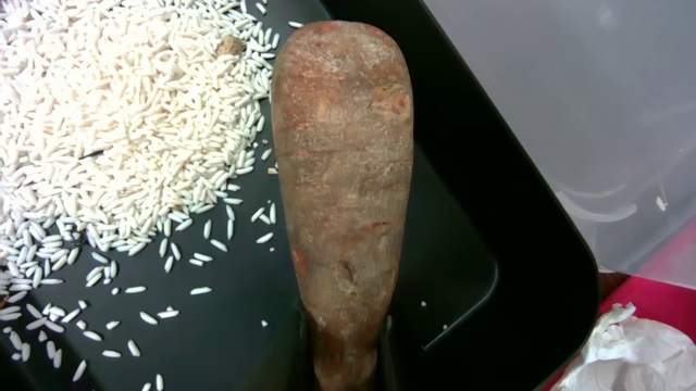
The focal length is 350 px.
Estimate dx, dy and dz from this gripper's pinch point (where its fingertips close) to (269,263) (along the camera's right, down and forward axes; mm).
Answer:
(-29, -8, 38)

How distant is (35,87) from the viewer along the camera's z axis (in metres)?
0.125

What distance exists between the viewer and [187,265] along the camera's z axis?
129 mm

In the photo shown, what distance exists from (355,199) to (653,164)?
0.523 feet

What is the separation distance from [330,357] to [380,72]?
0.066m

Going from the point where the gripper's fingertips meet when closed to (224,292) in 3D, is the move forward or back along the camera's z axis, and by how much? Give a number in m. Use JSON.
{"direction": "forward", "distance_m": 0.035}

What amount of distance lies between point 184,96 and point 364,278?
101 millimetres

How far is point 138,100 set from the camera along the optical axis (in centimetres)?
12.7

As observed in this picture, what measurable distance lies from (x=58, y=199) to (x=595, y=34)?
0.761 feet

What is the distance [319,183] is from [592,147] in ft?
0.458

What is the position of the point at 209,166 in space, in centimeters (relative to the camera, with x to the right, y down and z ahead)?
(-5.2, -1.1, 13.1)

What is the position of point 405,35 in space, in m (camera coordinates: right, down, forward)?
(0.019, -0.055, 0.119)

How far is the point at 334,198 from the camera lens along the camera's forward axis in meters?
0.077

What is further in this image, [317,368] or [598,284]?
[598,284]

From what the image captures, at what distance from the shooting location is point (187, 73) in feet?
0.434

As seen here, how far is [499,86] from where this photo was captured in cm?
15.1

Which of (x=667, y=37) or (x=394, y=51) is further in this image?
(x=667, y=37)

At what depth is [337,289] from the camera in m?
0.080

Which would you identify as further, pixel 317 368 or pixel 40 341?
pixel 40 341

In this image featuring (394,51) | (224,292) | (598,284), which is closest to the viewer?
(394,51)

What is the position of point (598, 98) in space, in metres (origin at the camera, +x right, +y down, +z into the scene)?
(0.113, -0.044, 0.158)

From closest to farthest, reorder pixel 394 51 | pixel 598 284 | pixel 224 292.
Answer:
pixel 394 51
pixel 598 284
pixel 224 292

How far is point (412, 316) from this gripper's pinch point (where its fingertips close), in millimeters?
54

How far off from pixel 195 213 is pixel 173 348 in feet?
0.162

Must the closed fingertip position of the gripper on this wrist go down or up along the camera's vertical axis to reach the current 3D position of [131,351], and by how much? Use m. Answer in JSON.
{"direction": "down", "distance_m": 0.022}

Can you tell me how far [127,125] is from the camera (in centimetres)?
12.6

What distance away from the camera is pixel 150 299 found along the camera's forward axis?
0.127 metres
